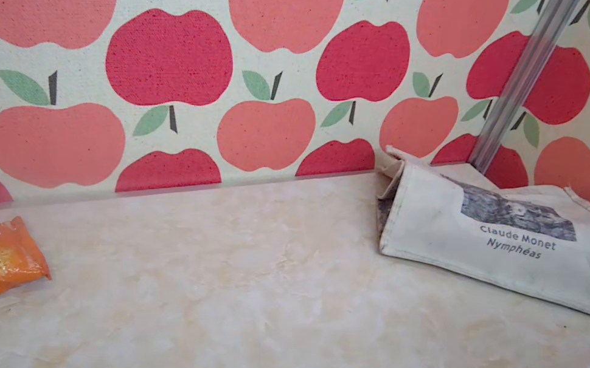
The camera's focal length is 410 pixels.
In this image, the depth of pixel (x=479, y=268) is roughly 0.641 meters.
The camera sees pixel (x=501, y=149) at a depth of 0.983 meters.
The range from the camera to pixel (x=217, y=21) is 0.595 meters.
When pixel (x=457, y=323) and pixel (x=534, y=125) are compared by distance to the camera, the closer is pixel (x=457, y=323).
A straight line from pixel (x=217, y=21) to pixel (x=534, y=125) would be 0.685 meters long.
